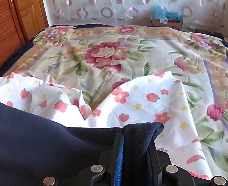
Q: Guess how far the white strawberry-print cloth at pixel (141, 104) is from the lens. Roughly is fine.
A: 60 cm
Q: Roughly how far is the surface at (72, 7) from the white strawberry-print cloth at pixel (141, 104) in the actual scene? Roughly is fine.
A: 169 cm
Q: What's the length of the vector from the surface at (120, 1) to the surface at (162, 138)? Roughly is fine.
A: 158 cm
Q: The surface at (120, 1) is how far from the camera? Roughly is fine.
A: 155 cm
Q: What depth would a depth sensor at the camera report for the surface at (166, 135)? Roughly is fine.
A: 49 cm
